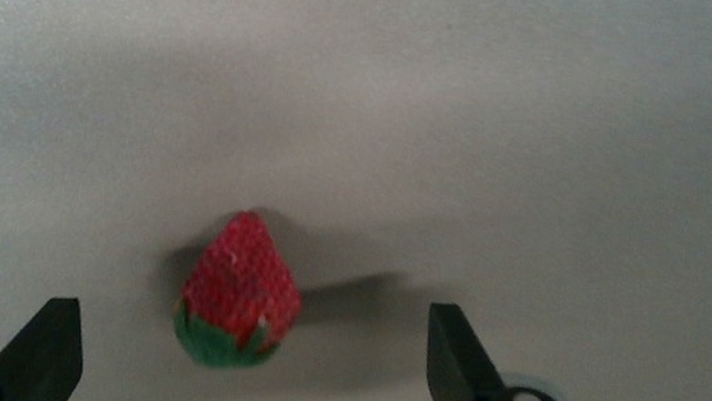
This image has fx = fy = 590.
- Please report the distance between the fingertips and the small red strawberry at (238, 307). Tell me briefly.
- The separation between the fingertips and the small red strawberry at (238, 307) measures 22 millimetres.
